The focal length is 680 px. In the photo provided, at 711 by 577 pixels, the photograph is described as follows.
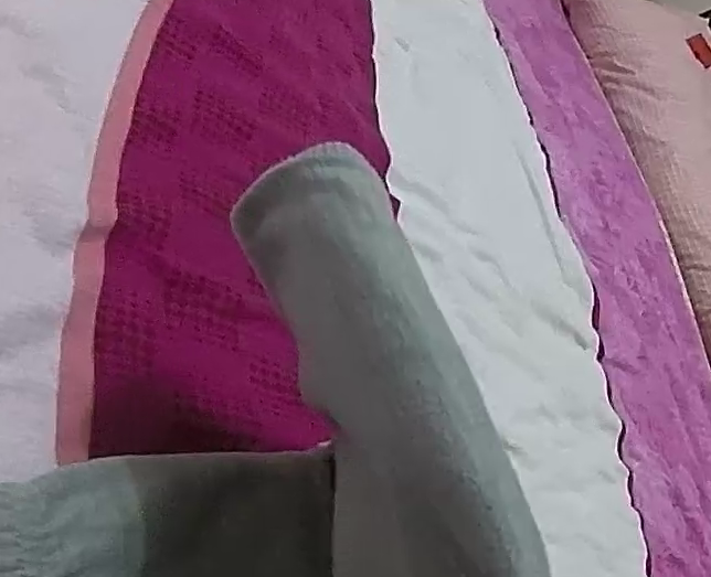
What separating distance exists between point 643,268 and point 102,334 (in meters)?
0.757

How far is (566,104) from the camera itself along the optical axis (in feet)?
3.064

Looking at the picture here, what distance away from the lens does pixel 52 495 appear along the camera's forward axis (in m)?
0.174

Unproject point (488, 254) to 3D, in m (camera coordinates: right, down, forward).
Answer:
(0.096, -0.026, 0.491)

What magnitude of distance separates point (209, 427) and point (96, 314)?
60 mm

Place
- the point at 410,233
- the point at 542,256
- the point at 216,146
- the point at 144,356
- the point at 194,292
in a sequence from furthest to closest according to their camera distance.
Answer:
the point at 542,256
the point at 410,233
the point at 216,146
the point at 194,292
the point at 144,356

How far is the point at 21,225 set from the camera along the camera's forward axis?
8.70 inches

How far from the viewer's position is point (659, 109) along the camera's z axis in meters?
1.169

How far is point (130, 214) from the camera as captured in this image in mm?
262

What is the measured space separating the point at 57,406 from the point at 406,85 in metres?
0.393

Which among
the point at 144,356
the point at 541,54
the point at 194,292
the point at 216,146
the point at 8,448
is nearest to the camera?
the point at 8,448

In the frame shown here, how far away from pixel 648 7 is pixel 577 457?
4.224 feet

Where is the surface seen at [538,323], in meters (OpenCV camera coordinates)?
(0.141, 0.026, 0.511)

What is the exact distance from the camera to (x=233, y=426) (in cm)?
25.5

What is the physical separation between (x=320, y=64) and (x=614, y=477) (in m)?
0.387

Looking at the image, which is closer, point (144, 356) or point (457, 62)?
point (144, 356)

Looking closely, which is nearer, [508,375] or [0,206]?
[0,206]

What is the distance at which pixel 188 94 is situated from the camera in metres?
0.319

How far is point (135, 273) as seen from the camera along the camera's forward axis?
0.254 meters

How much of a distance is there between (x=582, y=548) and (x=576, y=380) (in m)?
0.153

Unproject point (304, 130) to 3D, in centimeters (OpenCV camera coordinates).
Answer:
(-3.2, -9.0, 38.1)

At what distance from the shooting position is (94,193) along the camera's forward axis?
0.252 metres

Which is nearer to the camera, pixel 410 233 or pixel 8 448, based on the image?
pixel 8 448
